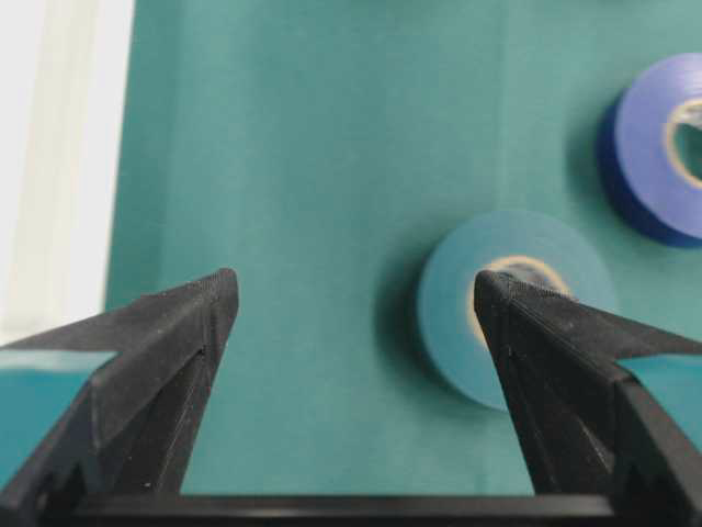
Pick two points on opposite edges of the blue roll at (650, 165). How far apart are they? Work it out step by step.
Actual size ≈ 6.3 cm
Edge pixels: (650, 68), (650, 235)
Apparent size = 235 - 68 = 167 px
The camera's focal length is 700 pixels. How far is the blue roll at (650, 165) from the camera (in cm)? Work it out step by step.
Depth = focal length × actual size / apparent size = 700 × 6.3 / 167 = 26.4 cm
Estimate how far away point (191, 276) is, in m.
0.245
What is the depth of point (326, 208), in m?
0.256
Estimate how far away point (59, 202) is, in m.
0.242
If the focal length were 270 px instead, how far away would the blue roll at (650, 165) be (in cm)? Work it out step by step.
Depth = focal length × actual size / apparent size = 270 × 6.3 / 167 = 10.2 cm
